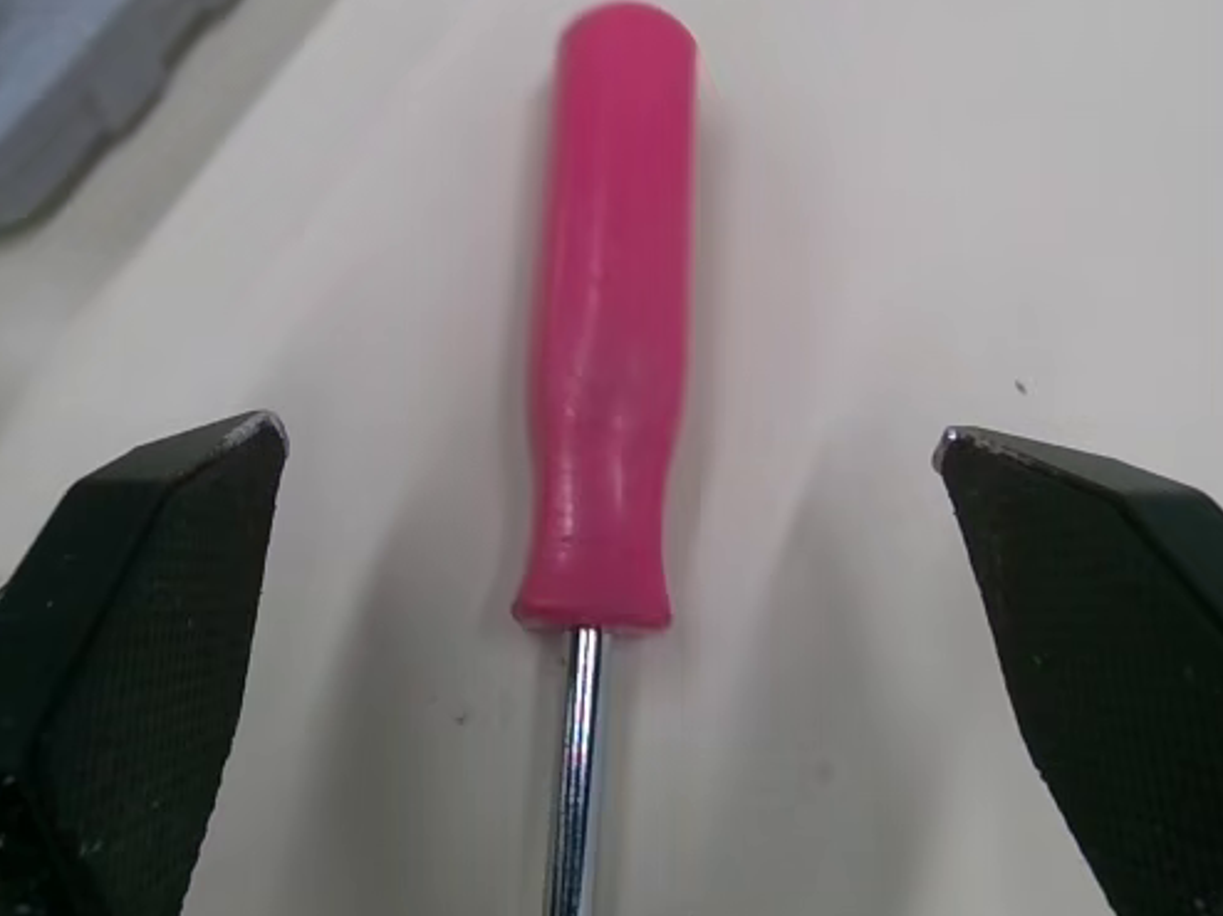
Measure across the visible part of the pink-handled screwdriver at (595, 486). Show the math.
True size ≈ 1.5 cm
Opposite edges: (537, 483), (661, 490)
Apparent size = sqrt((661 - 537)^2 + (490 - 483)^2) = 124 px
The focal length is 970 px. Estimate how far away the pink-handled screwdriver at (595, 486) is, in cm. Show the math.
Depth = focal length * true size / apparent size = 970 * 1.5 / 124 = 11.7 cm
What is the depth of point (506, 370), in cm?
13.2
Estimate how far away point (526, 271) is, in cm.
13.7
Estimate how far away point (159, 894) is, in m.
0.07
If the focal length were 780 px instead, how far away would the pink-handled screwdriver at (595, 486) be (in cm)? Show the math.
Depth = focal length * true size / apparent size = 780 * 1.5 / 124 = 9.4 cm
